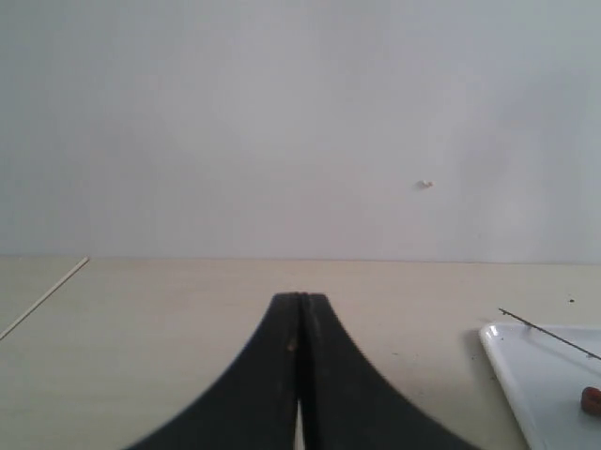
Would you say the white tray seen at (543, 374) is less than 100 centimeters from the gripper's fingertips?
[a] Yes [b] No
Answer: a
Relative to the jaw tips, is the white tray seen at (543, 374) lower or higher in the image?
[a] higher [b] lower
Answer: b
